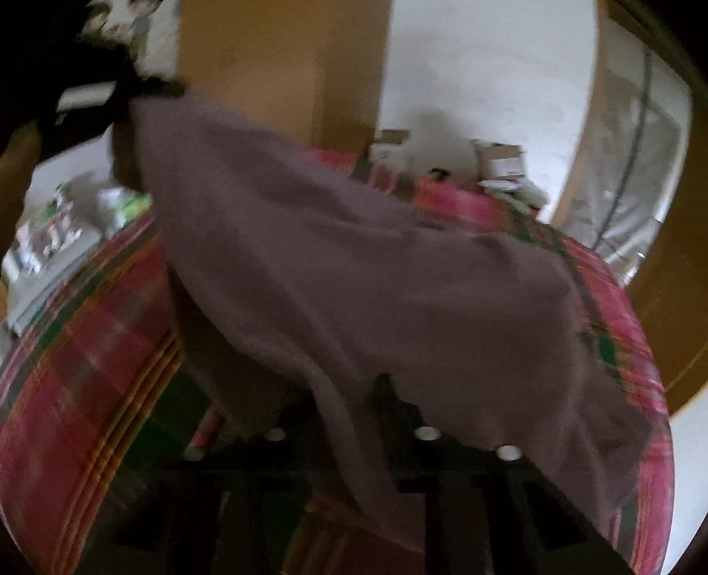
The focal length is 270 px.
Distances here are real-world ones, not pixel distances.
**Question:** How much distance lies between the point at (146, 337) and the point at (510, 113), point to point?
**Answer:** 139.9 centimetres

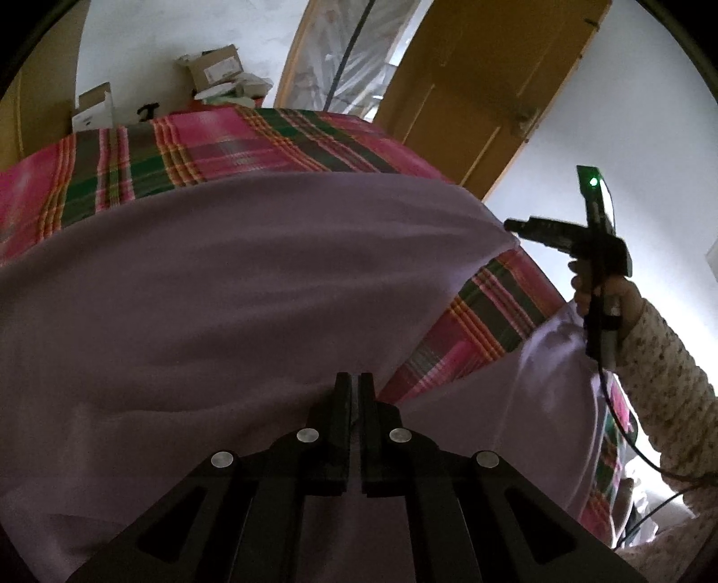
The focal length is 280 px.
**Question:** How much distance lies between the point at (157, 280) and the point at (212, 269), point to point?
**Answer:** 3.6 centimetres

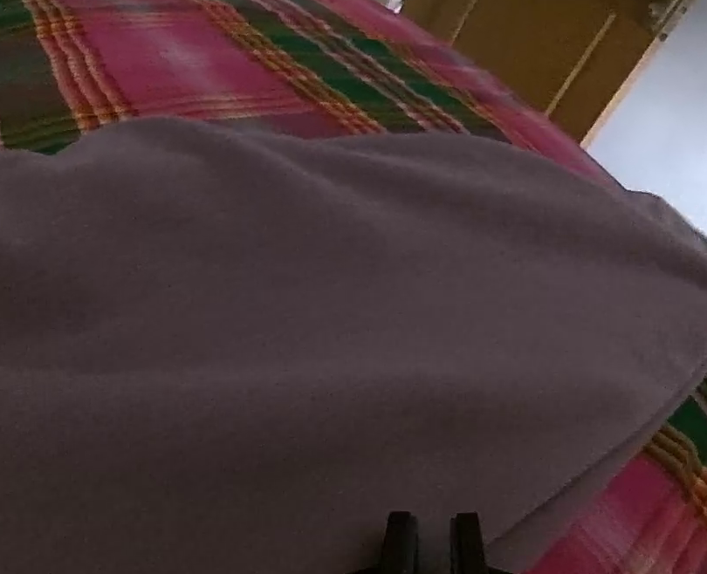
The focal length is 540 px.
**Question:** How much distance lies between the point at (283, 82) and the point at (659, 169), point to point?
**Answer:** 137.0 centimetres

